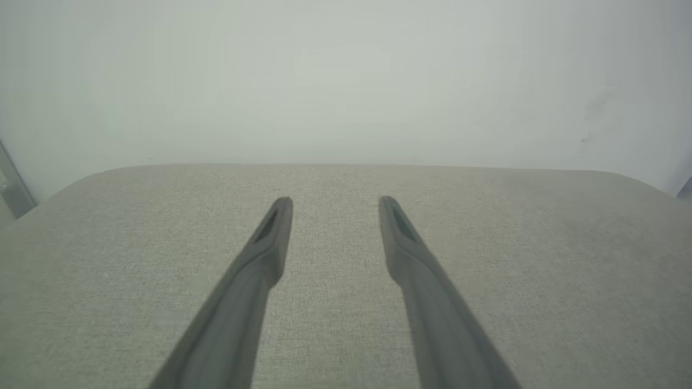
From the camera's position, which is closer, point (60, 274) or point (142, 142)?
point (60, 274)

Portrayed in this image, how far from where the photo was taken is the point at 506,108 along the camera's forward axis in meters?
0.638

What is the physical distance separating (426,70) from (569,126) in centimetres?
43.2

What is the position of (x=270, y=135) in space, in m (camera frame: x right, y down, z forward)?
(-0.171, -0.114, 0.626)

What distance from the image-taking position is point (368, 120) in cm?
62.6

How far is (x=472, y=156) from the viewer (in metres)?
0.697

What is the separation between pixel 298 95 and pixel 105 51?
389 mm

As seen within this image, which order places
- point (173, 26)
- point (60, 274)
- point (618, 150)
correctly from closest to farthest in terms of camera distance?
1. point (60, 274)
2. point (173, 26)
3. point (618, 150)

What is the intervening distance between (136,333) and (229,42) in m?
0.519

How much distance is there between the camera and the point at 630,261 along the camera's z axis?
28.7 centimetres

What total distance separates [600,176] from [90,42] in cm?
104.5

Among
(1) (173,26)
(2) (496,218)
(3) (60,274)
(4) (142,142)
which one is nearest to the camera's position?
(3) (60,274)

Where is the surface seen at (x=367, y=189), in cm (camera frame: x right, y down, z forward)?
(3.6, 0.8, 39.7)

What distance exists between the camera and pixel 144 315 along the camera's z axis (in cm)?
20.7

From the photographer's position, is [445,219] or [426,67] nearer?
[445,219]

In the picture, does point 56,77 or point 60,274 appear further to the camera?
point 56,77

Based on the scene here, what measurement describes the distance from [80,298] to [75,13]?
570 mm

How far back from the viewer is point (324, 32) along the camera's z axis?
1.733 feet

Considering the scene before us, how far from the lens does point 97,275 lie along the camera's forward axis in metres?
0.240

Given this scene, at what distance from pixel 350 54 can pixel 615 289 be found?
547 mm

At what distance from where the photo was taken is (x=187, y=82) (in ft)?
1.819

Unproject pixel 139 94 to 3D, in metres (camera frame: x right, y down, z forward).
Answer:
(-0.435, -0.191, 0.558)

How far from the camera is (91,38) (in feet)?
1.636
